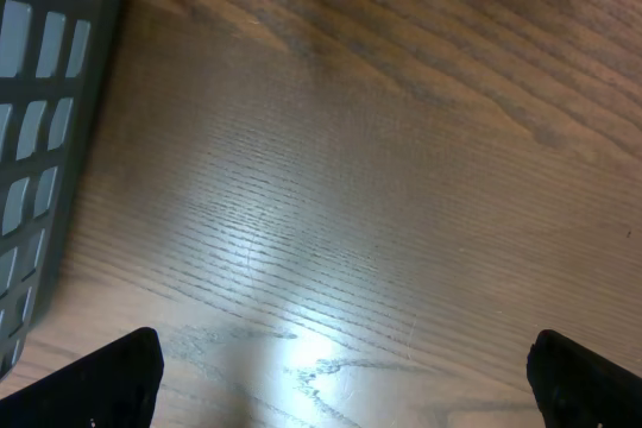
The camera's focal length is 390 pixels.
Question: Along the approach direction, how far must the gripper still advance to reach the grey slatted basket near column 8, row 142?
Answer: approximately 7.6 cm

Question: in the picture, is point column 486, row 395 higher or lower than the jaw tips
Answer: lower

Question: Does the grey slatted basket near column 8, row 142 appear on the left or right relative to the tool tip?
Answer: left

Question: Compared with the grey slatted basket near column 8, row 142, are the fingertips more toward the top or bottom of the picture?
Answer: bottom

